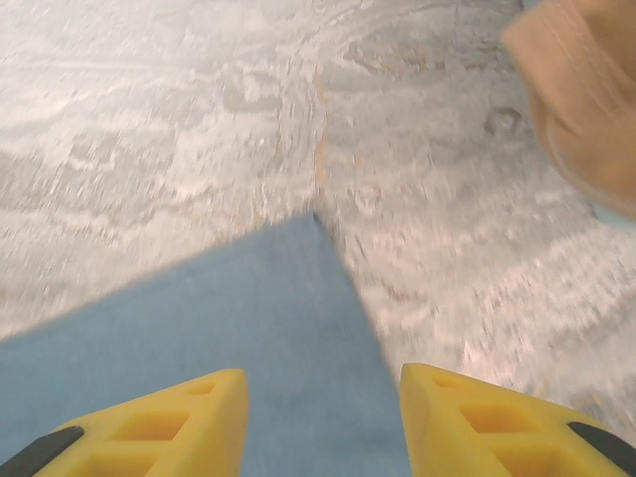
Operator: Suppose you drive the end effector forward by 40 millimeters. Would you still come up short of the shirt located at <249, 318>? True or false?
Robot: true
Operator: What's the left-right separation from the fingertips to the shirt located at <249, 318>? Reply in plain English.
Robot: Taken left-right from the claw, the shirt located at <249, 318> is located 31 millimeters to the left.
